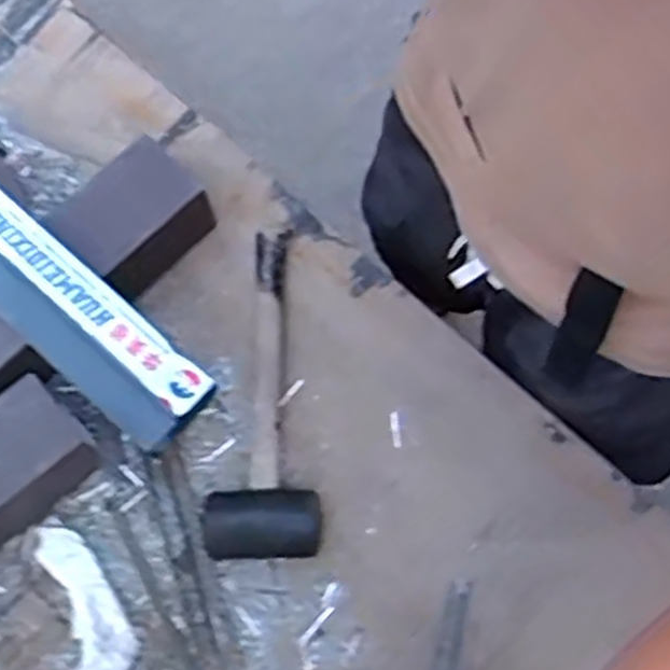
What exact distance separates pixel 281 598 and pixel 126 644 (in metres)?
0.14

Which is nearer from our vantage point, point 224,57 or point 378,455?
point 378,455

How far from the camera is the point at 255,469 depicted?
73.2 centimetres

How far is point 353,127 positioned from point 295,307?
93.6 centimetres

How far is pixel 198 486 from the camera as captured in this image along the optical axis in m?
0.77

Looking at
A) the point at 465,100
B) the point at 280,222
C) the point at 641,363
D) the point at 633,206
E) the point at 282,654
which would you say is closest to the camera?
the point at 633,206

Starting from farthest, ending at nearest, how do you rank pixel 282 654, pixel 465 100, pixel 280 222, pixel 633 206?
pixel 280 222, pixel 282 654, pixel 465 100, pixel 633 206

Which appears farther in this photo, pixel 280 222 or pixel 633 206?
pixel 280 222

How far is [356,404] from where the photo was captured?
0.79 metres

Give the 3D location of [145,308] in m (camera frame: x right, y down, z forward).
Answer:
(-0.181, -0.025, 0.820)

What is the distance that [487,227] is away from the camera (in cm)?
62.4

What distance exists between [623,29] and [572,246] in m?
0.20

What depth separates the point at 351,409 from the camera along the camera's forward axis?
0.78 meters

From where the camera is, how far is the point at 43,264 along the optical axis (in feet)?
2.28

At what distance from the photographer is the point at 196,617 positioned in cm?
72.9

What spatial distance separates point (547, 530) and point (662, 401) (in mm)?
148

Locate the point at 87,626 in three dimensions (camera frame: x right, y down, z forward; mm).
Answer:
(-213, 251, 722)

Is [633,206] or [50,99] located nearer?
[633,206]

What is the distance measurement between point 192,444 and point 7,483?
165 millimetres

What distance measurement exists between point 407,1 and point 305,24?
8.18 inches

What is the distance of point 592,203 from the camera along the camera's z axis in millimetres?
453

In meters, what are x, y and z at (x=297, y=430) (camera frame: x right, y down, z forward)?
(-0.034, 0.088, 0.782)

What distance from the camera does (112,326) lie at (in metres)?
0.68
